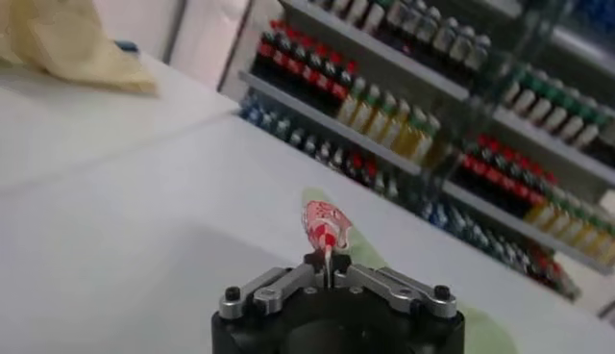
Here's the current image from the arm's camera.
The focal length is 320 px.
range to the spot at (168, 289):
0.23m
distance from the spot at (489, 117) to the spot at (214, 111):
1.08m
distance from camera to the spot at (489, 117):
1.21m
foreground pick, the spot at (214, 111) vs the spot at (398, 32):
The spot at (214, 111)
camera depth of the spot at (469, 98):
1.28m
